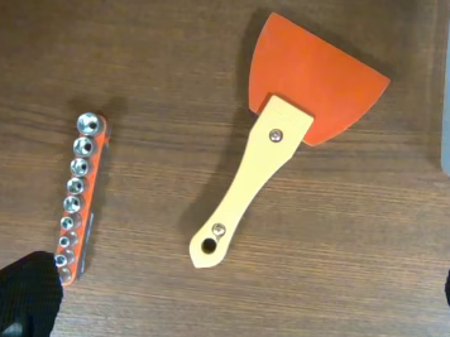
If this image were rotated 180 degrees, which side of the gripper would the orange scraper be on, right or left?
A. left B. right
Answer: A. left
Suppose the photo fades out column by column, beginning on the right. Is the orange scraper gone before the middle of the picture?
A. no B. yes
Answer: B. yes
